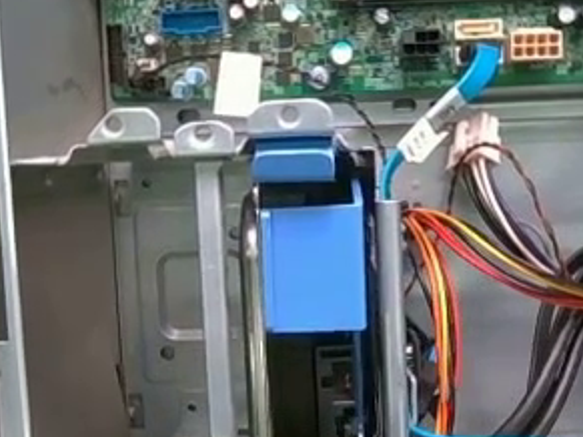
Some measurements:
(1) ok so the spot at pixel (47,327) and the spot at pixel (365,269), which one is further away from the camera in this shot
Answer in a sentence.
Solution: The farther one is the spot at pixel (47,327).
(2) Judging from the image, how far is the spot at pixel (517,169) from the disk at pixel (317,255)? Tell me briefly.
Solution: Around 0.165 m.
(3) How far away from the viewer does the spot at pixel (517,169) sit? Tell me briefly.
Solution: Maybe 0.305 m.
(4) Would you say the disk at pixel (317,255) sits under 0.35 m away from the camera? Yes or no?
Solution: Yes.
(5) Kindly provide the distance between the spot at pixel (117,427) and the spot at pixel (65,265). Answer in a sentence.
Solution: It's about 0.078 m.
